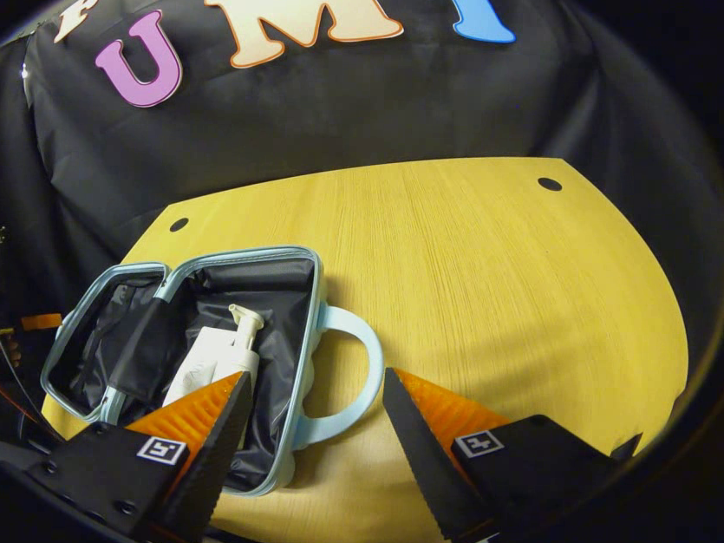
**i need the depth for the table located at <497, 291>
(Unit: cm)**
Approximately 32.9 cm

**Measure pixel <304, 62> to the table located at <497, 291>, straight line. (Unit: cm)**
Approximately 58.3 cm

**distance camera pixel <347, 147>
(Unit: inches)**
Approximately 22.7 in

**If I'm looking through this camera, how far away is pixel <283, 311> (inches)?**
Approximately 13.6 in

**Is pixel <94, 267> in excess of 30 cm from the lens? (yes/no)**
Yes

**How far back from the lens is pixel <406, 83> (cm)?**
Approximately 45.1 cm

